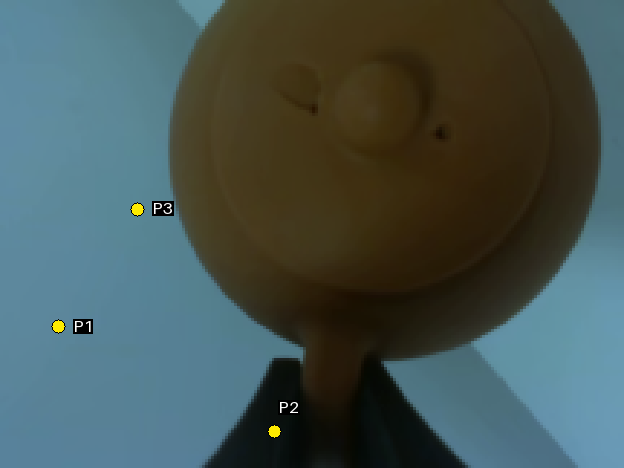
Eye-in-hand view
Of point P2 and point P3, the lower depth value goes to point P2.
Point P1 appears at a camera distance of 41.0 cm.
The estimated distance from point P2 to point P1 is 36.4 cm.
